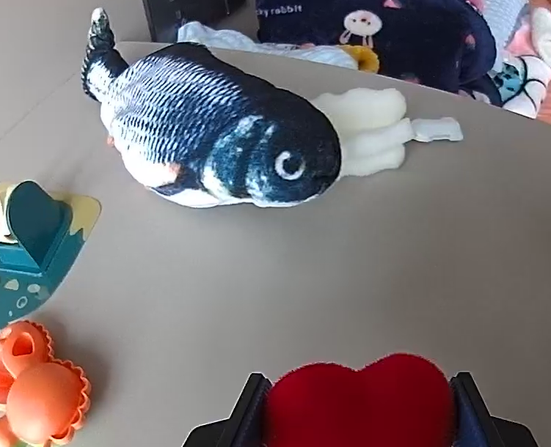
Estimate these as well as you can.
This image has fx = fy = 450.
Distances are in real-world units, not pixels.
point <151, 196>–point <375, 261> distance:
13.9 centimeters
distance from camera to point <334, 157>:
19.1 centimeters
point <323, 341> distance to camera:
19.3 centimeters
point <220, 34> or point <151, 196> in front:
Point <151, 196>
